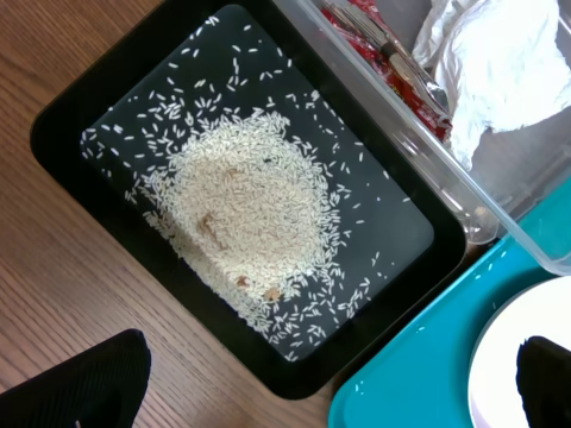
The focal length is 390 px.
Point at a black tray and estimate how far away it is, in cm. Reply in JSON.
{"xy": [102, 87], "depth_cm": 27.1}
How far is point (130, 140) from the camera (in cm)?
29.4
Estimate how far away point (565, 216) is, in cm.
33.0
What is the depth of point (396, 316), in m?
0.308
